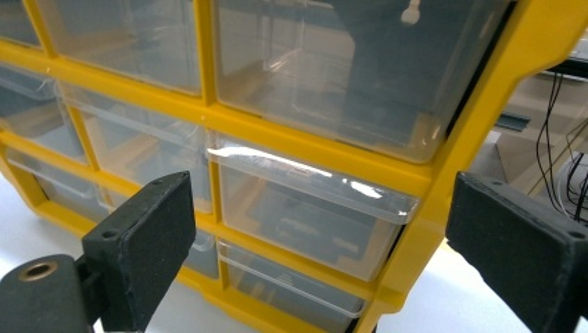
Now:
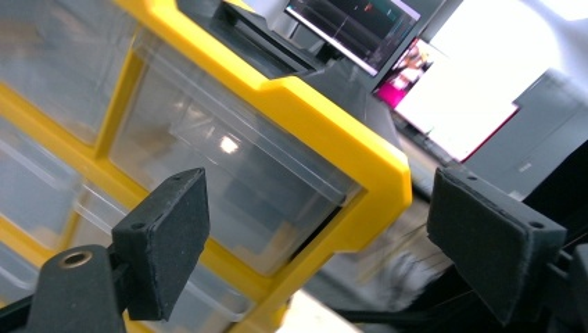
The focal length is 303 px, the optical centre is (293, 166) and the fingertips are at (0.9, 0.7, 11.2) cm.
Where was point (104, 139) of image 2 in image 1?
[207, 85]
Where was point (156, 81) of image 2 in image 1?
[229, 4]
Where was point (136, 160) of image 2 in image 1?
[245, 96]
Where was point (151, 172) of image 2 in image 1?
[265, 105]
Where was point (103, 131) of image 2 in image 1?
[203, 78]
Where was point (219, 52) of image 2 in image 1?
out of view
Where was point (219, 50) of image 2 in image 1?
out of view
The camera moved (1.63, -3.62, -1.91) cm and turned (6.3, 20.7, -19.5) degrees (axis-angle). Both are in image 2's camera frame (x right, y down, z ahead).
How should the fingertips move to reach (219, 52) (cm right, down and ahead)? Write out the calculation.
Match in image 1: out of view, so can't triangulate
Estimated depth ~ 12.4 cm
Right of the camera = (x - centre x) * depth / focal length = (219 - 293) * 12.4 / 303 = -3.0 cm
Down from the camera = (y - centre y) * depth / focal length = (52 - 166) * 12.4 / 303 = -4.7 cm
Offset = (right, down, depth) - fingertips = (-3.0, -4.7, 12.4) - (0.9, 0.7, 11.2) = (-3.9, -5.4, 1.2) cm
If I closed now, would that point be between the fingertips? no
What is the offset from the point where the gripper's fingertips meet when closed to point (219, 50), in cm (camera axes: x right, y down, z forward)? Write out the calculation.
Match in image 1: out of view, so can't triangulate
Estimated depth ~ 12.4 cm
Right of the camera = (x - centre x) * depth / focal length = (219 - 293) * 12.4 / 303 = -3.0 cm
Down from the camera = (y - centre y) * depth / focal length = (50 - 166) * 12.4 / 303 = -4.7 cm
Offset = (right, down, depth) - fingertips = (-3.0, -4.7, 12.4) - (0.9, 0.7, 11.2) = (-3.9, -5.4, 1.2) cm
If I closed now, would that point be between the fingertips? no
